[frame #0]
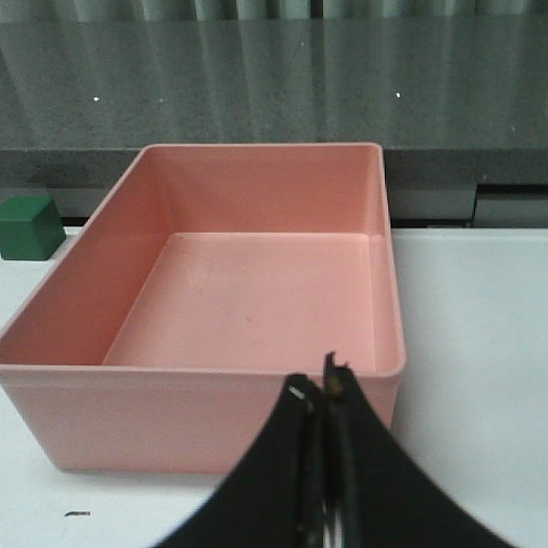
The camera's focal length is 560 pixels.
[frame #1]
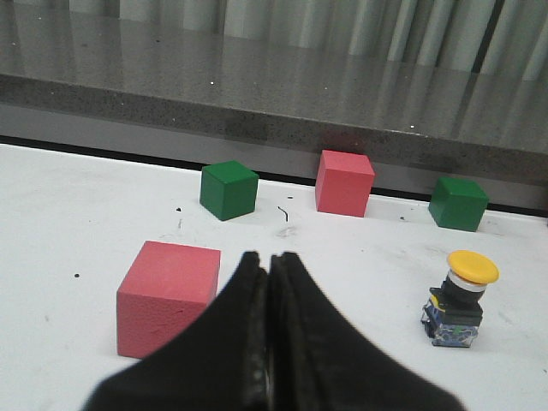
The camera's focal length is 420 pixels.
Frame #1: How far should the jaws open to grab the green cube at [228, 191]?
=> Approximately 6.4 centimeters.
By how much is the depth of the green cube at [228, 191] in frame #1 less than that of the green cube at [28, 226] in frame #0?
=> 10.5 centimeters.
